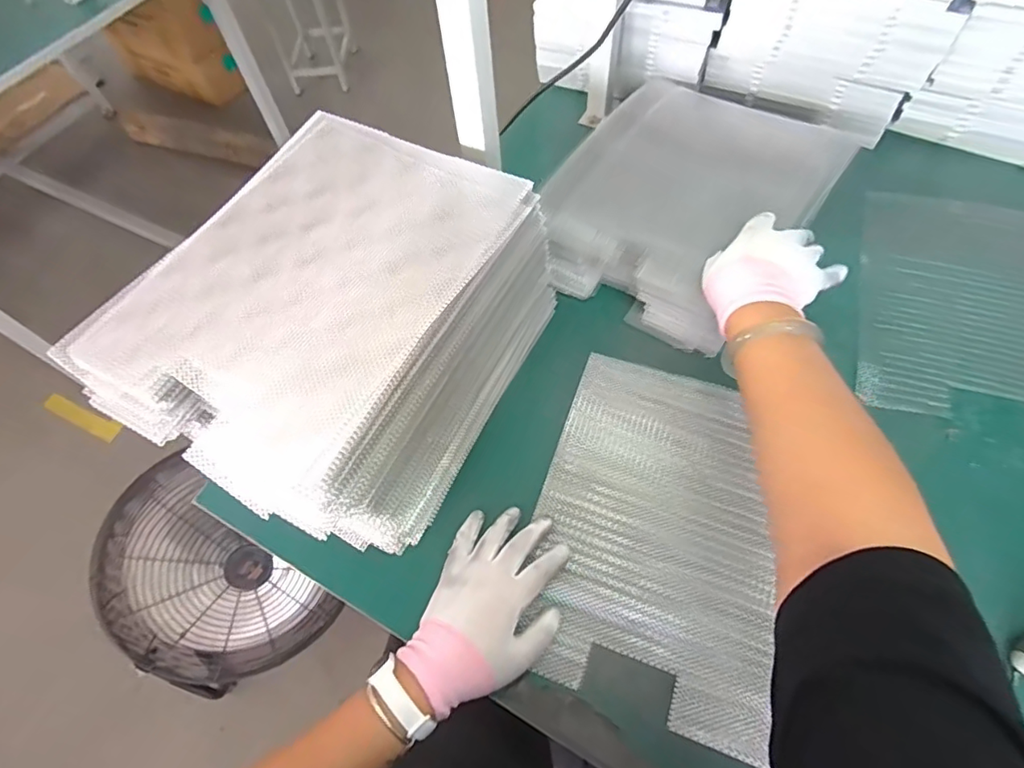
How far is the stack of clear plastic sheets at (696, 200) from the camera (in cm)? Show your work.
Edges: (785, 117), (645, 332)
Actual size ≈ 32.0 cm
Apparent size = √((785 - 645)² + (332 - 117)²) = 257 px
Focal length ≈ 530 px
Distance from the camera = focal length · actual size / apparent size = 530 · 32.0 / 257 = 66.0 cm
